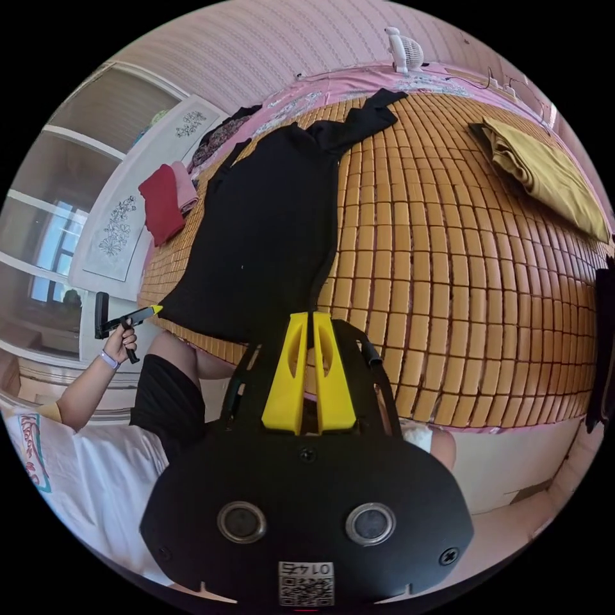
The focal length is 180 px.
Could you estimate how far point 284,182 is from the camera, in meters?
0.287 m
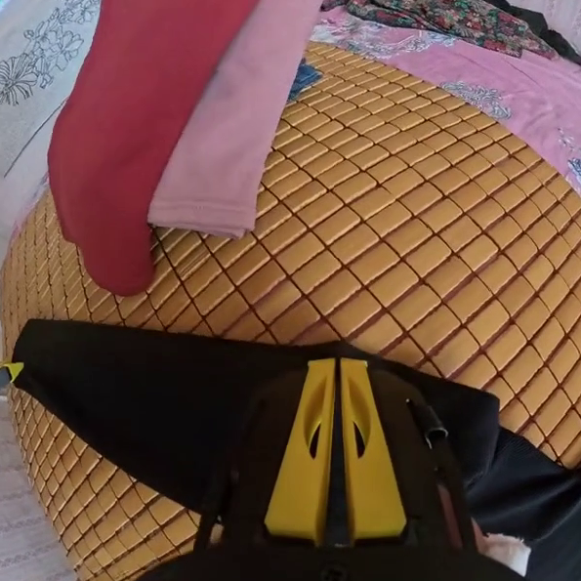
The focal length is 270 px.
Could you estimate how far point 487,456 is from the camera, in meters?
0.124 m
